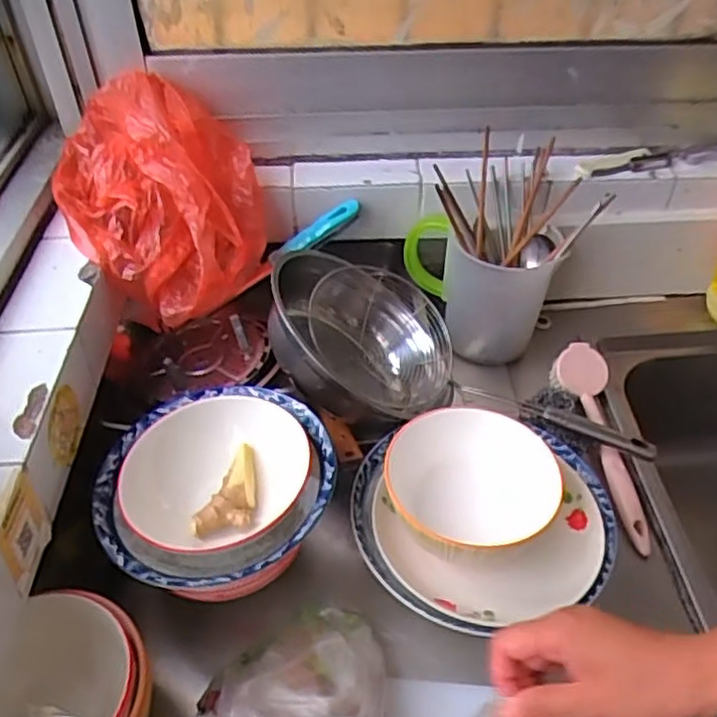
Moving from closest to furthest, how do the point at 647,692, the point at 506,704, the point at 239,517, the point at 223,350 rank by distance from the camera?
the point at 647,692 → the point at 506,704 → the point at 239,517 → the point at 223,350

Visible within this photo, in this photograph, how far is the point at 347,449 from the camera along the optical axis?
661 millimetres

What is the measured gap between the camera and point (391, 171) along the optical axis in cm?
84.2

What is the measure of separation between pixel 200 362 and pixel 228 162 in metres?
0.227

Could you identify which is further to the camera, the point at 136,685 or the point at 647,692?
the point at 136,685

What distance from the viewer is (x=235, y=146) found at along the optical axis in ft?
2.577

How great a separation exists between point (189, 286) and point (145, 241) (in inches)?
2.42

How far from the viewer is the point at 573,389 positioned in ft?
2.562

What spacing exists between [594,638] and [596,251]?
58.8cm

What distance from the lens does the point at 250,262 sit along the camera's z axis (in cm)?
78.9

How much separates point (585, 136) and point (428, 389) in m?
0.390

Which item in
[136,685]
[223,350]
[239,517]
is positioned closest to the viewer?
[136,685]

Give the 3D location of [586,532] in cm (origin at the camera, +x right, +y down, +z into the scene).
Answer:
(19.9, 15.2, 60.3)

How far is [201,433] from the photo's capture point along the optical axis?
2.040 ft

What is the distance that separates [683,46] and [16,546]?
857mm

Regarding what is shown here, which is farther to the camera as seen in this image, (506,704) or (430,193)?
(430,193)

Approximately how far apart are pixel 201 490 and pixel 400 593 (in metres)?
0.196

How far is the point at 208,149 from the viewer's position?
29.61 inches

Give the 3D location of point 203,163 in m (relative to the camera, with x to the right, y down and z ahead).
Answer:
(-0.168, -0.210, 0.744)

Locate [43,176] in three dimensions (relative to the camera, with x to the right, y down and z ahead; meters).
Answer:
(-0.354, -0.205, 0.774)

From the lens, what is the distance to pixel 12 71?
844 mm

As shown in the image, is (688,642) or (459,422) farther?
(459,422)

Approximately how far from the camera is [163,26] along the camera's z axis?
787 mm
